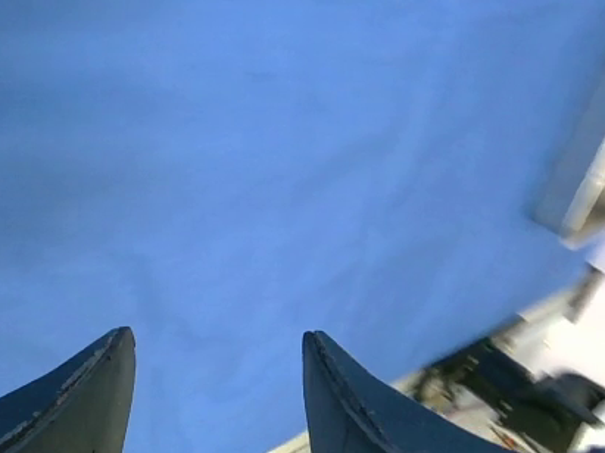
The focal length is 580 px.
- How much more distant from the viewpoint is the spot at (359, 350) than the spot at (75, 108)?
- 10.9 in.
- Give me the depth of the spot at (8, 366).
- 9.7 in.
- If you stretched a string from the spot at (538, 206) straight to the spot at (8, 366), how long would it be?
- 19.1 in.
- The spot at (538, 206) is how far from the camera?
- 22.4 in.
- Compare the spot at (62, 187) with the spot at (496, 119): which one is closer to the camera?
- The spot at (62, 187).
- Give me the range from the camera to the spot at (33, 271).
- 9.2 in.
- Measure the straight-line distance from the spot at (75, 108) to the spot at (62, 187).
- 1.3 in.
